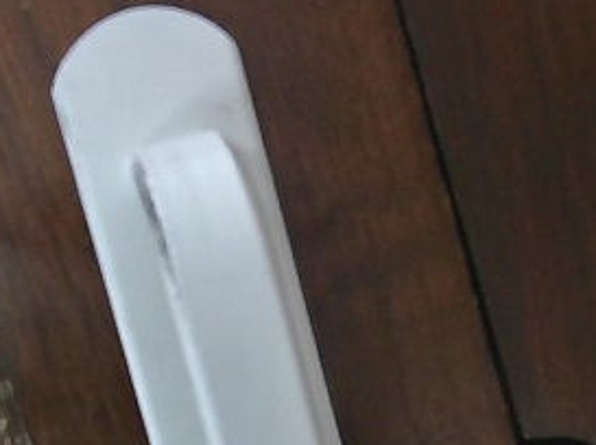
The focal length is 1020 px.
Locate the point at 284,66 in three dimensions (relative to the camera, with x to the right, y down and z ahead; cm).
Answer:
(-0.2, -2.6, 17.2)

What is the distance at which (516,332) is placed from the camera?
18.0cm

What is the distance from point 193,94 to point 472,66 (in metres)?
0.050

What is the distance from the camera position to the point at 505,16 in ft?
0.589

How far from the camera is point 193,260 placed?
138 millimetres

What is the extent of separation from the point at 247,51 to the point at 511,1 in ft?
0.152

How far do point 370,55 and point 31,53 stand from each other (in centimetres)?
5.6

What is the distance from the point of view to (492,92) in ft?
0.589

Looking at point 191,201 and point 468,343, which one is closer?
point 191,201

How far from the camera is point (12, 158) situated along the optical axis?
0.164 metres

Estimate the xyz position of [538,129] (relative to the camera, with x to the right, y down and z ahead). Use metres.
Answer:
(0.041, -0.016, 0.181)

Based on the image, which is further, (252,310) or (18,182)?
(18,182)

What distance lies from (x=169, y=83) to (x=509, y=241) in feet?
0.213

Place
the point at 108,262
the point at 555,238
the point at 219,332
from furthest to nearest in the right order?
the point at 555,238 > the point at 108,262 > the point at 219,332

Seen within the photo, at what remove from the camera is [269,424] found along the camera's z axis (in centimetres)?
13.7

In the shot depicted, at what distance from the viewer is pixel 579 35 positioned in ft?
0.597

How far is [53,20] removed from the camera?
165mm

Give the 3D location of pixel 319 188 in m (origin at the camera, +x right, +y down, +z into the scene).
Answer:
(0.004, -0.006, 0.173)

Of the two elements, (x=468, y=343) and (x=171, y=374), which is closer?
(x=171, y=374)

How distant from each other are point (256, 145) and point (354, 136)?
1.9 centimetres

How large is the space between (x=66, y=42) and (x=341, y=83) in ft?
0.150

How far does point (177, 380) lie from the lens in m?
0.155

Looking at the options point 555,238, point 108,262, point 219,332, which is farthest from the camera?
point 555,238
